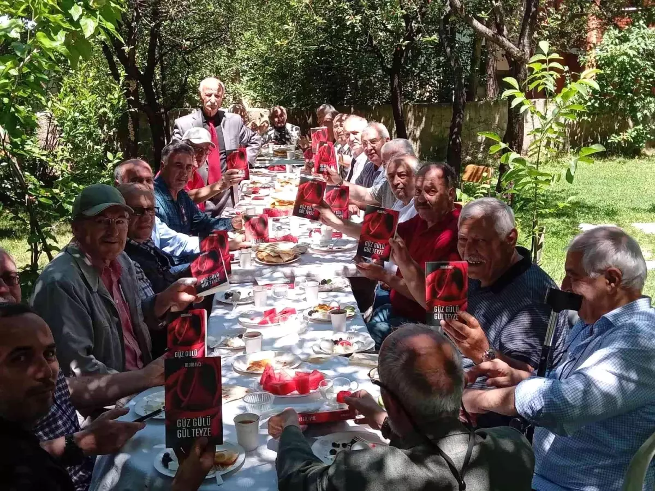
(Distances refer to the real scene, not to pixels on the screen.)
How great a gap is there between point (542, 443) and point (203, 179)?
17.6ft

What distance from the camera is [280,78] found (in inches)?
661

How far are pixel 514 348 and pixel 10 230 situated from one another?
923 cm

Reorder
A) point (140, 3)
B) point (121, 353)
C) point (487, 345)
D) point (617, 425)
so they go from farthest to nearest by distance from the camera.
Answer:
1. point (140, 3)
2. point (121, 353)
3. point (487, 345)
4. point (617, 425)

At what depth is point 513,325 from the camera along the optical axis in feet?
10.0

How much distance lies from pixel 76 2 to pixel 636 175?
1346 centimetres

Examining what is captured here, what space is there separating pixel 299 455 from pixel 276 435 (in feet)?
1.22

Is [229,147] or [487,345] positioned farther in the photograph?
[229,147]

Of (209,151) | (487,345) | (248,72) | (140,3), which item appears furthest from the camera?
(248,72)

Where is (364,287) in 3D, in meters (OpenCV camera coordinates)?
(0.34, 0.39, 5.79)

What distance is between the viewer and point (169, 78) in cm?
1462

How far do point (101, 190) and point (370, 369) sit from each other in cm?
170

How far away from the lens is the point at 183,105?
52.4 feet

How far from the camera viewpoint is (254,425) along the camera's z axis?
7.80 ft

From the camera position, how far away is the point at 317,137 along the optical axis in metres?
8.26

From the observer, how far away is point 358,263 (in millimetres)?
4266

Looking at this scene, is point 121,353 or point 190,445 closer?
point 190,445

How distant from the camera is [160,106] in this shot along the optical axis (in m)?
13.4

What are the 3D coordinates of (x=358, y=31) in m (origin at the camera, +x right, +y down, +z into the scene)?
(0.72, -4.94, 14.42)

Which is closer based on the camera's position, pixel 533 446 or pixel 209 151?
pixel 533 446

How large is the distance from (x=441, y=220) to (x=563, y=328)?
141 centimetres

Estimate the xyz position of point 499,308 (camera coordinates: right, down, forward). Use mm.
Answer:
(871, 319, 3162)

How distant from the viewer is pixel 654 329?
7.64 feet
